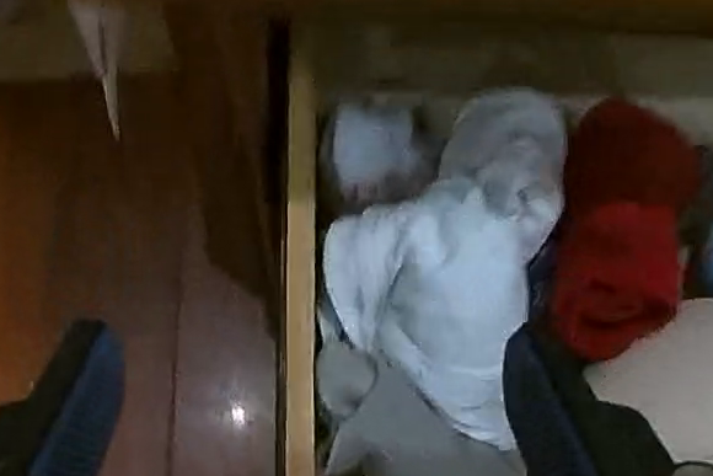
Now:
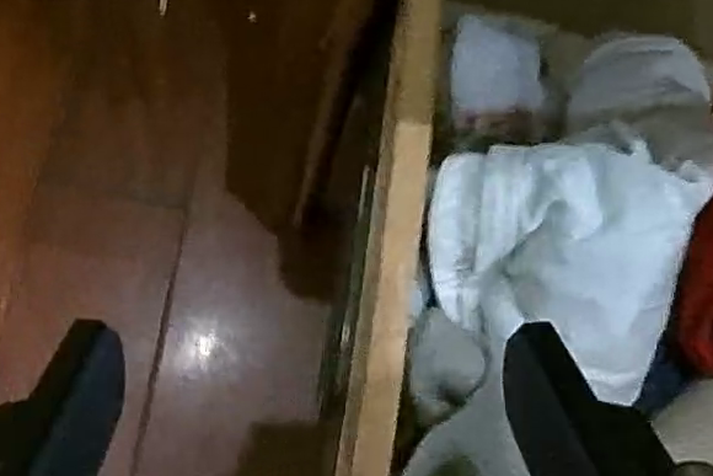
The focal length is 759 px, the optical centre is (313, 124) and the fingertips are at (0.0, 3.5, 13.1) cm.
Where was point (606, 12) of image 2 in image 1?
[494, 65]
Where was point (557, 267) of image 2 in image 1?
[417, 295]
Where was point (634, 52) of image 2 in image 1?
[491, 108]
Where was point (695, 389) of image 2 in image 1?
[583, 375]
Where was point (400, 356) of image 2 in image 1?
[310, 376]
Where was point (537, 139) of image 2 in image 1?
[404, 196]
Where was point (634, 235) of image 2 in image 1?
[472, 264]
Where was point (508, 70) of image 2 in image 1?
[378, 145]
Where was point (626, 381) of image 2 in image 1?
[489, 375]
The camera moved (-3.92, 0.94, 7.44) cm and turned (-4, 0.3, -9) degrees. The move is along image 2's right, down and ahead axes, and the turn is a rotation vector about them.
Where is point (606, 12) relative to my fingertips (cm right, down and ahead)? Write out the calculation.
Same point in image 1: (494, 65)
Lens distortion: too large to triangulate
Depth: about 32.0 cm
Right of the camera: about 13.1 cm
Down from the camera: about -5.0 cm
From the fingertips = (right, down, depth) - fingertips = (13.1, -5.0, 32.0) - (0.0, 3.5, 13.1) = (13.1, -8.5, 18.9) cm
Between the fingers? no
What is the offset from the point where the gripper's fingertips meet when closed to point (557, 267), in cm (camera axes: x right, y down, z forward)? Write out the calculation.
Same point in image 1: (417, 295)
Lens distortion: small
Without the rotation = (417, 295) rotated by (4, -0.3, 9) degrees = (388, 254)
Disparity in x = 388 - 557 = -169 px
Pixels from centre = 388 - 313 = 75 px
Depth = (focal length * move right - pixels from centre * move ahead) / disparity = (759 * (-3.92) - 75 * 7.44) / (-169) = (-2975.28 - 558) / (-169) = -3533.28 / (-169) = 20.9 cm
Right of the camera: about 7.0 cm
Down from the camera: about 4.1 cm
From the fingertips = (right, down, depth) - fingertips = (7.0, 4.1, 20.9) - (0.0, 3.5, 13.1) = (7.0, 0.6, 7.8) cm
Between the fingers? no
